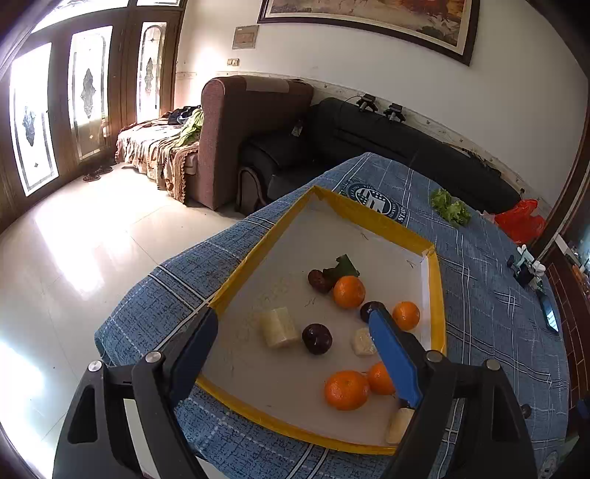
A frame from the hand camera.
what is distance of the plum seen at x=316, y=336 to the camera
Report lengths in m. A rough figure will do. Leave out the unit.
0.19
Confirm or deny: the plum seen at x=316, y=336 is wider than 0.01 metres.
Yep.
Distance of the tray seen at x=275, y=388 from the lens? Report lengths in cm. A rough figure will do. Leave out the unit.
17
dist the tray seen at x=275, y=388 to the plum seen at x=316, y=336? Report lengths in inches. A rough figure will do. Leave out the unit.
2
